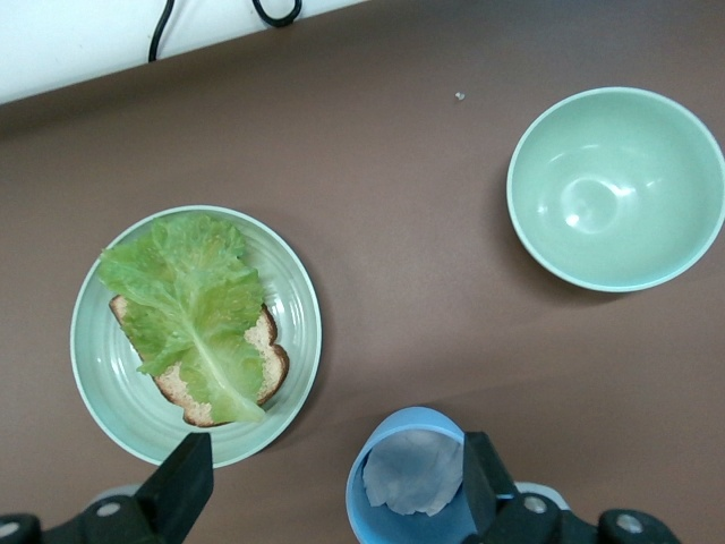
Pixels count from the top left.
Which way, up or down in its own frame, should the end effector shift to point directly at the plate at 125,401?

down

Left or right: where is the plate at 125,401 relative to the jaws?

left

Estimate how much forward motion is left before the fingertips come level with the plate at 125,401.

17.4 cm

